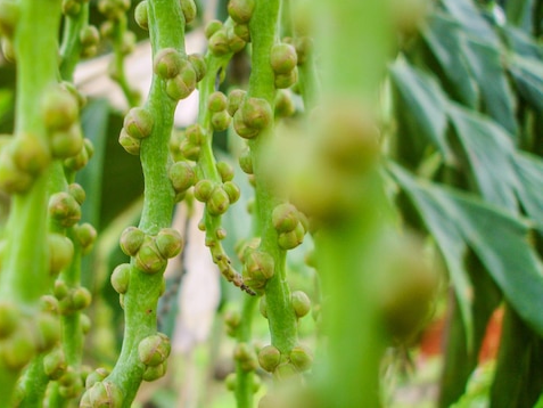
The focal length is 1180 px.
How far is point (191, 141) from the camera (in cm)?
26.8
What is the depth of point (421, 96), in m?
0.486
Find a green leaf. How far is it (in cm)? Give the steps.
Location: (443, 242)
Opposite edges: (393, 164), (472, 344)
Span in pixels = √((472 − 393)² + (344 − 164)²) = 197 px
Physical span ≈ 7.4 cm
Depth = focal length × physical span ÷ span in pixels = 1180 × 7.4 ÷ 197 = 44.3 cm
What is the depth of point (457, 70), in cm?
49.3
